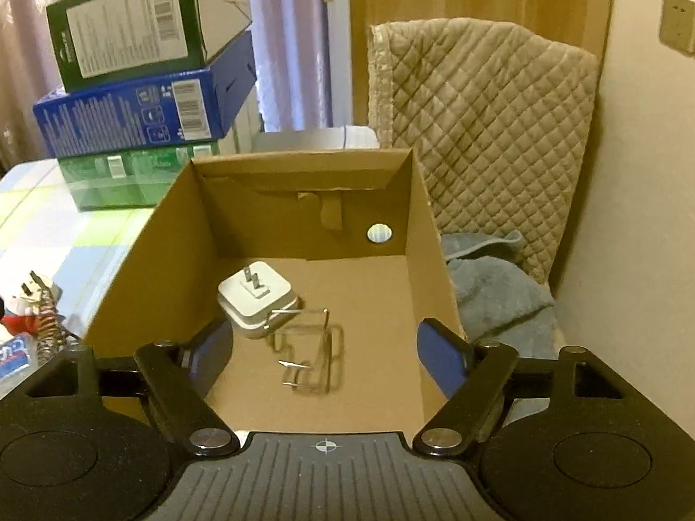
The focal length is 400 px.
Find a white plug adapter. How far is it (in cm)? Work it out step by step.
Position in the image: (257, 290)
Edges: (237, 271), (278, 326)
Span in the image = sqrt((278 - 237)**2 + (326 - 271)**2) = 69 px
Actual span ~ 6.6 cm
Distance = focal length * actual span / span in the image = 400 * 6.6 / 69 = 38.3 cm
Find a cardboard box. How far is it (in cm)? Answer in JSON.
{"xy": [169, 19], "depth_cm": 35.8}
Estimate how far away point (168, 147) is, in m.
0.460
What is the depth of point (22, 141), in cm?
146.6
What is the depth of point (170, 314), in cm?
30.9
